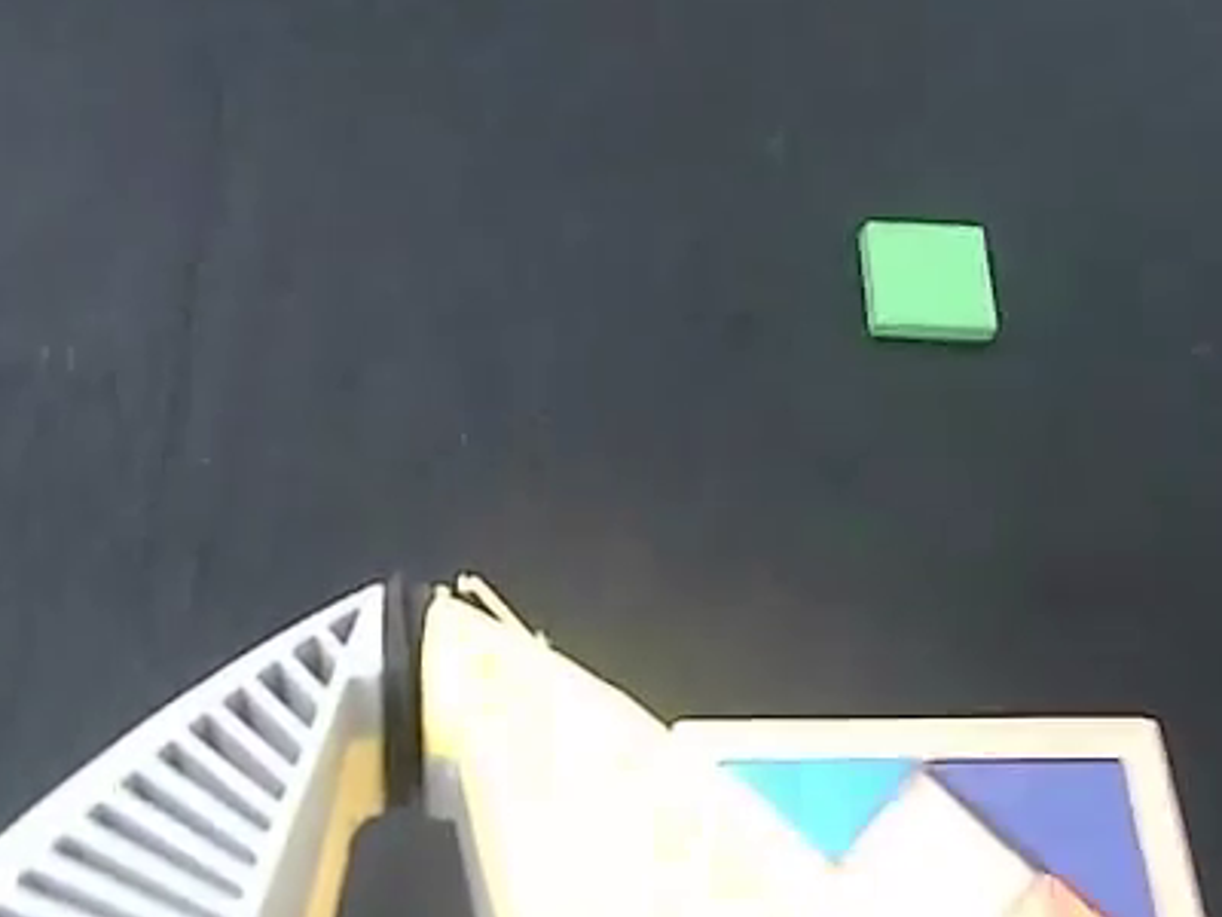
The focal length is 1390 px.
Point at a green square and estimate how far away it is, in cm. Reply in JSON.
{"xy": [930, 276], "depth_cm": 41.5}
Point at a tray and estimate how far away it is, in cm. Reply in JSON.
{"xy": [1165, 817], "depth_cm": 34.9}
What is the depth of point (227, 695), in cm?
11.0
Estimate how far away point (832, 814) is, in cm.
34.7
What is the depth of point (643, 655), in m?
0.367
